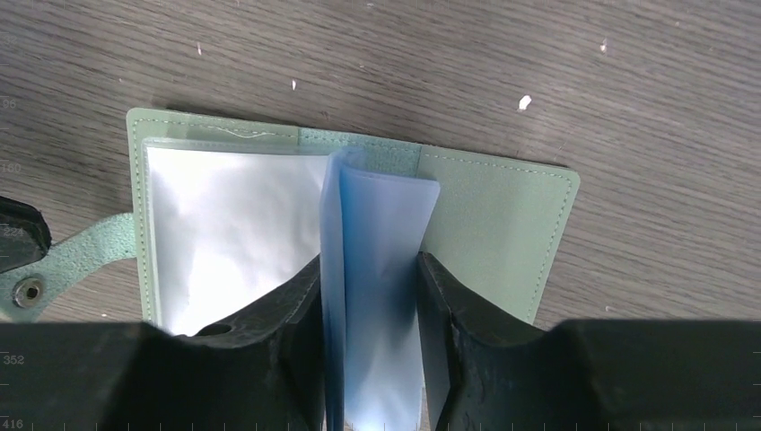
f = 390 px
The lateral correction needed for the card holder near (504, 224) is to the right.
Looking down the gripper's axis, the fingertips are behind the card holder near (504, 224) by 0.01 metres.
